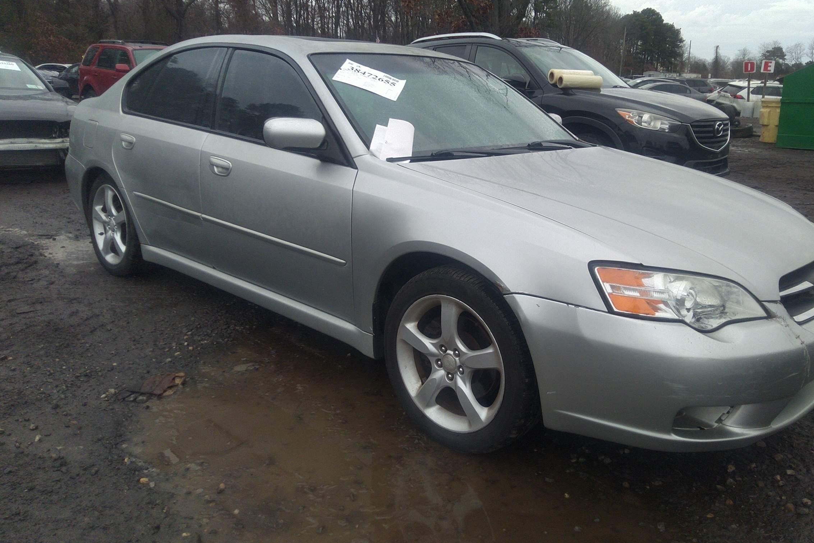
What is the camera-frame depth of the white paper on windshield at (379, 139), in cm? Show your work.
Edge pixels: (380, 124), (376, 157)
Actual size across the line of sight ~ 14.3 cm
Size in pixels = sqrt((380 - 376)**2 + (157 - 124)**2) = 33 px
Focal length ~ 690 px
Depth = focal length * actual size / size in pixels = 690 * 14.3 / 33 = 299.0 cm
